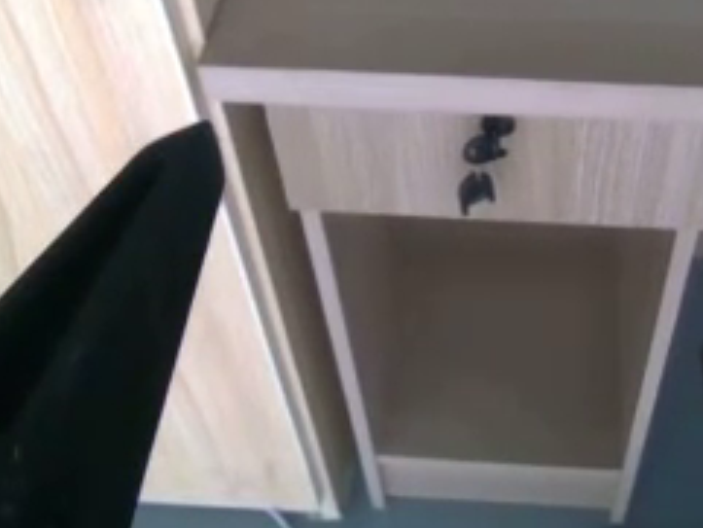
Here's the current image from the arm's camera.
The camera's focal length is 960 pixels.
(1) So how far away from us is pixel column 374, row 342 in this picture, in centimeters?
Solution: About 88.7 cm.
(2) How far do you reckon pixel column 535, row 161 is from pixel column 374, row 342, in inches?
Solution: About 13.8 in.
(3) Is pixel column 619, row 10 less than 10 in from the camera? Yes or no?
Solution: No.
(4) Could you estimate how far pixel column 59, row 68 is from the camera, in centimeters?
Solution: About 55.5 cm.
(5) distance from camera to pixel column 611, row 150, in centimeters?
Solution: About 56.0 cm.
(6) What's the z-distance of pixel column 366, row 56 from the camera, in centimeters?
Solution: About 53.4 cm.
